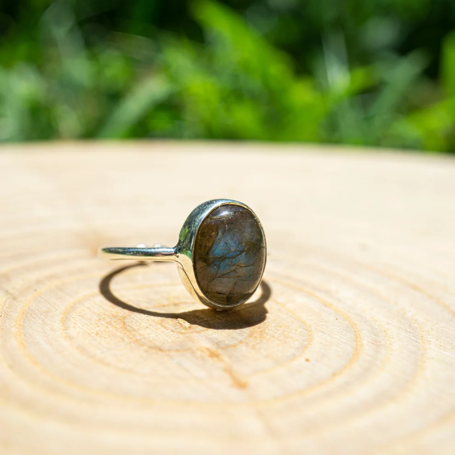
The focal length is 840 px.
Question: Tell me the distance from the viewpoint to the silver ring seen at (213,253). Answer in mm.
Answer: roughly 112 mm

